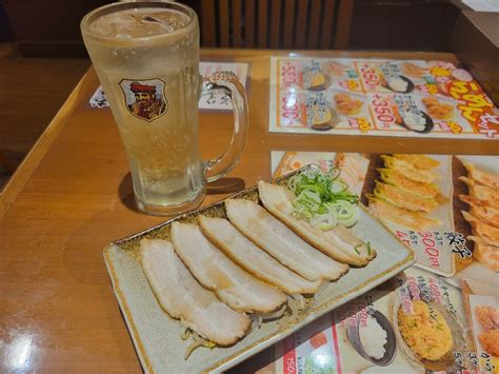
For this image, determine the depth of the sliced pork chashu at (254, 257). (in cm) Tell me briefly. -> Along the camera's viewing axis, the sliced pork chashu at (254, 257) is 41.0 centimeters out.
